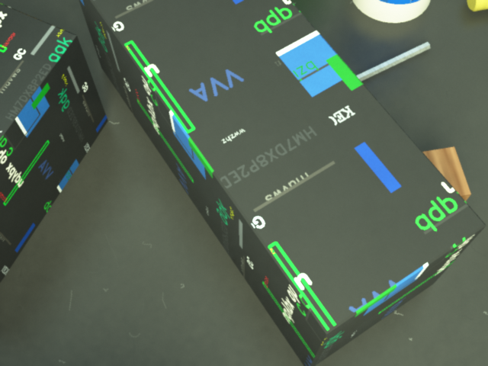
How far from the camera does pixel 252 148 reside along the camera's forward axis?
0.247 meters

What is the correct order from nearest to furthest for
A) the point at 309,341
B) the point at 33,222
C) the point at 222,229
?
1. the point at 309,341
2. the point at 222,229
3. the point at 33,222

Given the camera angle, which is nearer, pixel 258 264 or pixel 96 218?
pixel 258 264

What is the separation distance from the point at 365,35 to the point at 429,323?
0.520 ft

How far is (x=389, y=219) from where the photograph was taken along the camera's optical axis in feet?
0.772

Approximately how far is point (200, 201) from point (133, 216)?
39 mm

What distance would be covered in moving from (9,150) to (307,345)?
0.140m

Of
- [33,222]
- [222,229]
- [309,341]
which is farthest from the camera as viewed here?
[33,222]

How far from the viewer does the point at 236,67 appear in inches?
10.35

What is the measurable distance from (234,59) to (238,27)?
0.052 ft

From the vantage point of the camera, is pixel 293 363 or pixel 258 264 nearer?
pixel 258 264

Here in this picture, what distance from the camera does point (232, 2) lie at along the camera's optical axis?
0.908 ft

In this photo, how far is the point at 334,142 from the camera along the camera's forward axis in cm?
24.8

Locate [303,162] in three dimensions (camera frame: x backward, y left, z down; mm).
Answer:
(-245, -22, -8)

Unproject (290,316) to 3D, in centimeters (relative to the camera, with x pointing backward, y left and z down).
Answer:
(-25.5, -1.8, 5.1)

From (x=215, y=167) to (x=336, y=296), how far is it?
0.211 ft

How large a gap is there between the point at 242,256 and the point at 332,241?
0.058 m

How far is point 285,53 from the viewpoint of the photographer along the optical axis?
0.872 feet

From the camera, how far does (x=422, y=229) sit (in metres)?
0.234

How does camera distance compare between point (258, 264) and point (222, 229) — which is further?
point (222, 229)

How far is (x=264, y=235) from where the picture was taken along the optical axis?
23.3 cm

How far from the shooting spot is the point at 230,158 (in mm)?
246

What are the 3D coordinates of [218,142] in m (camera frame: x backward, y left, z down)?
(-0.249, 0.010, -0.015)
